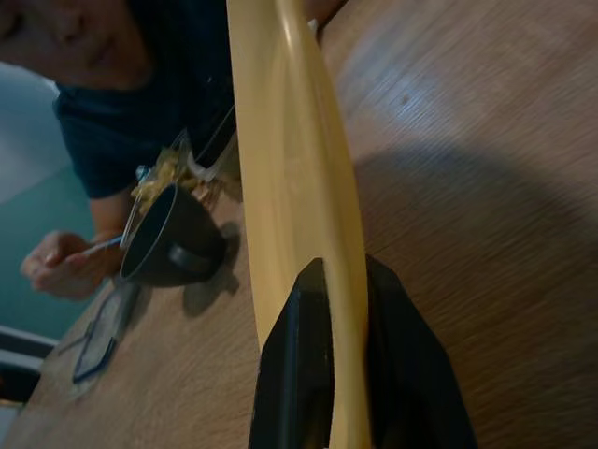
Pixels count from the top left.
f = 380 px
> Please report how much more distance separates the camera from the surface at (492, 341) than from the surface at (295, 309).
~0.065 m
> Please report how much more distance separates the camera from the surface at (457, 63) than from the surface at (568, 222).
~0.079 m
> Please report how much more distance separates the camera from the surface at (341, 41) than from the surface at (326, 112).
~0.266 m
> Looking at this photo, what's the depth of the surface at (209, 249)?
~0.336 m
